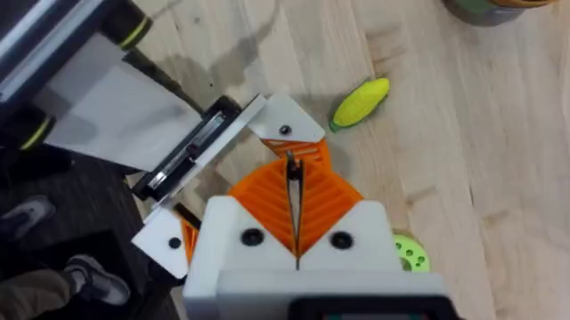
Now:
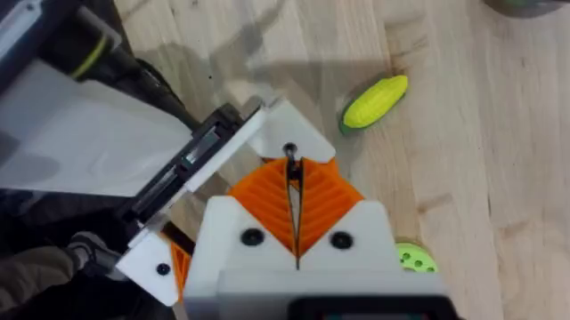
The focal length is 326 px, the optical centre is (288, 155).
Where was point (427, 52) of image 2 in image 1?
[405, 58]
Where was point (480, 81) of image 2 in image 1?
[454, 82]
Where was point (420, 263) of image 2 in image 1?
[411, 252]
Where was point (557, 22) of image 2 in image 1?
[516, 29]
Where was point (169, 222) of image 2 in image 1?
[179, 203]
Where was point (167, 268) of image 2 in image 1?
[178, 241]
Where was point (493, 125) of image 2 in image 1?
[469, 121]
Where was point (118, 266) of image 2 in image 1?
[133, 241]
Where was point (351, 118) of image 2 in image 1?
[340, 117]
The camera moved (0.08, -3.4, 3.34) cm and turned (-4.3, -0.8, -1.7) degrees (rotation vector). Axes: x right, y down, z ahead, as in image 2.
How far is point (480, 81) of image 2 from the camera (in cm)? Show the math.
Same point in image 1: (454, 82)
Lens distortion: small
With the camera's turn undone = (454, 82) rotated by (4.3, 0.8, 1.7) degrees = (466, 60)
Disparity in y = 60 - 81 = -21 px
Pixels from centre = 60 - 155 = -95 px
Depth = (focal length · move down - pixels from centre · move ahead) / disparity = (326 · (-3.4) - (-95) · 3.34) / (-21) = (-1108.4 - (-317.3)) / (-21) = -791.1 / (-21) = 37.7 cm
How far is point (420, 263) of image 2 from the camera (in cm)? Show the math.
Same point in image 1: (411, 252)
Lens distortion: small
With the camera's turn undone = (411, 252) rotated by (4.3, 0.8, 1.7) degrees = (411, 230)
Disparity in y = 230 - 263 = -33 px
Pixels from centre = 230 - 155 = 75 px
Depth = (focal length · move down - pixels from centre · move ahead) / disparity = (326 · (-3.4) - 75 · 3.34) / (-33) = (-1108.4 - 250.5) / (-33) = -1358.9 / (-33) = 41.2 cm
